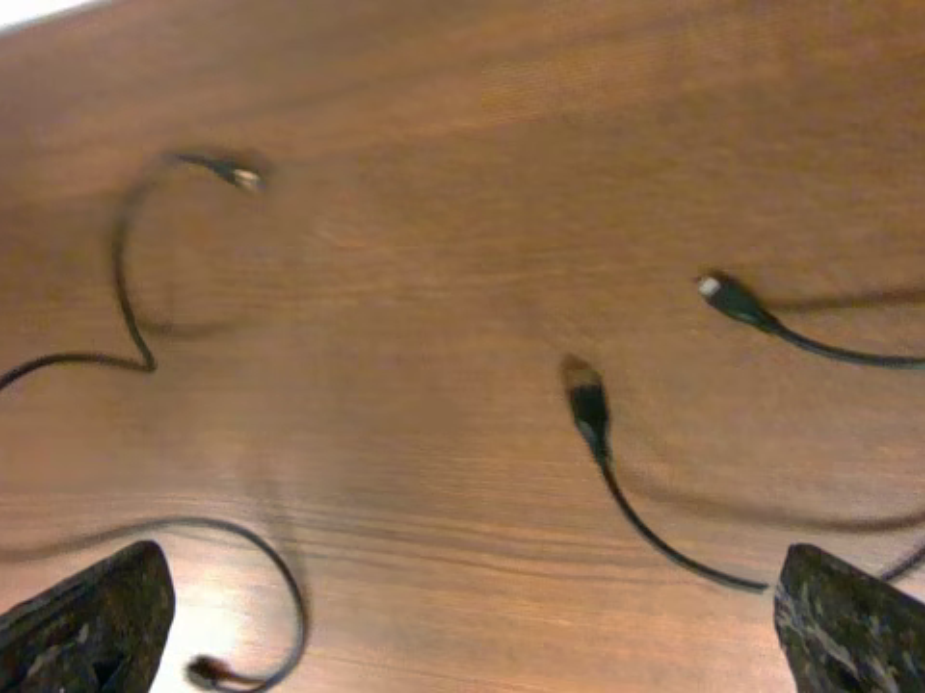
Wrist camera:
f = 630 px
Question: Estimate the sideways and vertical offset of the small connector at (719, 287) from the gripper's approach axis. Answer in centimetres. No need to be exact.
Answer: 13 cm to the right and 4 cm down

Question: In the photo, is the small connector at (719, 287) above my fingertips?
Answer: yes

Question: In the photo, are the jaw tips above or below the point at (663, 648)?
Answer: above

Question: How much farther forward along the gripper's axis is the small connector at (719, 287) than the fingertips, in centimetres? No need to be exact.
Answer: 25 cm

